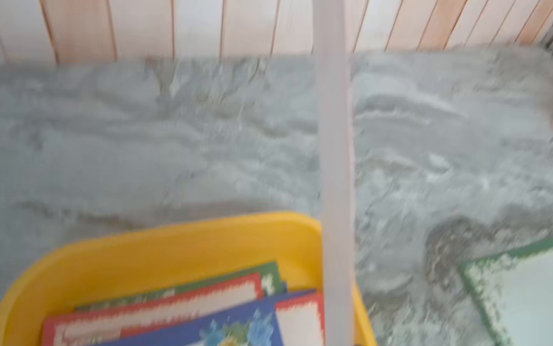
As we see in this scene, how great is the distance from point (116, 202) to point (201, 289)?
0.120 metres

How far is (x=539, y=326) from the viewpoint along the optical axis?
1.335 ft

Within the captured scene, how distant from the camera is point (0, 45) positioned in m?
0.510

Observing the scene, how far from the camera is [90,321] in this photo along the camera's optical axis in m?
0.363

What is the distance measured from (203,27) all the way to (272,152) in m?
0.196

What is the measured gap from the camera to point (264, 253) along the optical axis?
0.388 metres

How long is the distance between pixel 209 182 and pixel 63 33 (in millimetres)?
249

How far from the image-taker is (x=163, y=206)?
0.434 m

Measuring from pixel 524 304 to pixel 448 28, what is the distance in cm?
44.6

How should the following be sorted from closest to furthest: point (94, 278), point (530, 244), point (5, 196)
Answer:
point (94, 278), point (5, 196), point (530, 244)

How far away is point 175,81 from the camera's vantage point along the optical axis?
52.8 centimetres

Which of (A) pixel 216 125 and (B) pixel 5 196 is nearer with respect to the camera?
(B) pixel 5 196

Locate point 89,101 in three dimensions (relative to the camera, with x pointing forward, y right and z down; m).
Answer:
(0.494, -0.204, -0.077)

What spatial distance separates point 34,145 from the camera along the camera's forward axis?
455 millimetres

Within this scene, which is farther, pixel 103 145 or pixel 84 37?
pixel 84 37

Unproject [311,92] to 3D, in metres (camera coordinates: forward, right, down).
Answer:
(0.550, 0.050, -0.103)

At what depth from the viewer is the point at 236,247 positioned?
0.373 m

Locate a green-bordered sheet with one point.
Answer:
(547,316)
